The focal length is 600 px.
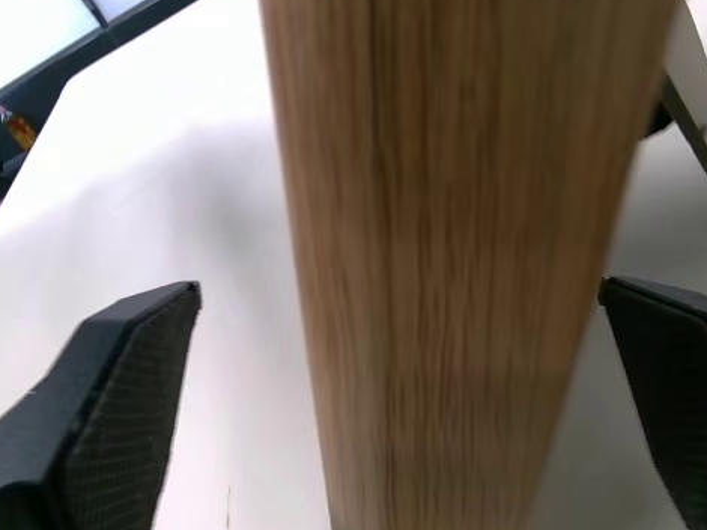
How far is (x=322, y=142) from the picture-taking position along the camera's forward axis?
2.68 inches

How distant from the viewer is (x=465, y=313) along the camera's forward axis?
0.076 metres

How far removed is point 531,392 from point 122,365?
0.056m

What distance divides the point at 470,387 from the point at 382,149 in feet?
0.123

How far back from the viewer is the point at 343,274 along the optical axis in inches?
3.03

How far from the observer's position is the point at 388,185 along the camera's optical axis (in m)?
0.067

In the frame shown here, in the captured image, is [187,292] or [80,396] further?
[187,292]

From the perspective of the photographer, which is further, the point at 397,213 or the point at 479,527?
the point at 479,527

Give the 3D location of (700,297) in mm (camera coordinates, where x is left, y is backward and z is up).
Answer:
(-47, -81, -4)

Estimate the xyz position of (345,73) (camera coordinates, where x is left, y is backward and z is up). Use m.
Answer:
(0.001, -0.063, 0.021)

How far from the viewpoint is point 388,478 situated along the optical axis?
9.7 centimetres

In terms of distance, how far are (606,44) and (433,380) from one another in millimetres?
47

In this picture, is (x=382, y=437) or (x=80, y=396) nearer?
(x=80, y=396)

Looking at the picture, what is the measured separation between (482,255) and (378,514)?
5.6 cm

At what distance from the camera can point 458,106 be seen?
0.062 meters

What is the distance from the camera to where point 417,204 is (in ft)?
0.221

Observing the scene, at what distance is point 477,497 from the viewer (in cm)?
9.8

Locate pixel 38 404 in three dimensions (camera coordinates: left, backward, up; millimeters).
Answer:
(34, -64, -15)

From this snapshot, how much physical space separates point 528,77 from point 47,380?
0.062 metres

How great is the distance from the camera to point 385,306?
77mm

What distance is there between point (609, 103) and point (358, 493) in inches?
2.92
